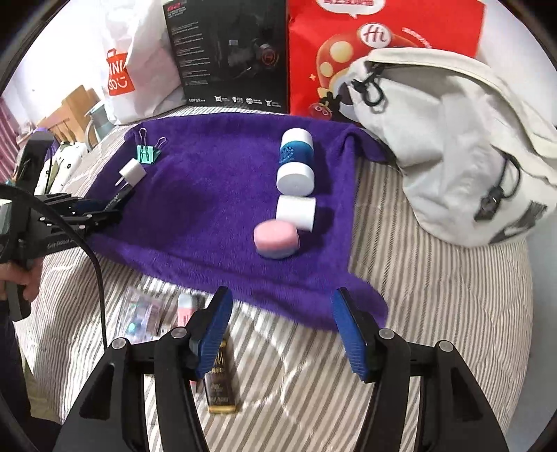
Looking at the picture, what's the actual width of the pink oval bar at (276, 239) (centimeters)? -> 3 centimeters
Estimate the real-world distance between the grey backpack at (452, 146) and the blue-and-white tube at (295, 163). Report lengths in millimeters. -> 141 millimeters
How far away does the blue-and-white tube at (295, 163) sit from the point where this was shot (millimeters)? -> 189 millimeters
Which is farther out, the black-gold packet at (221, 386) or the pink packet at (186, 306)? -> the pink packet
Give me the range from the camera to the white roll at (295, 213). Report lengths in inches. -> 7 inches
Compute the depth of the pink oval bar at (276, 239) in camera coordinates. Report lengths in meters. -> 0.16 meters
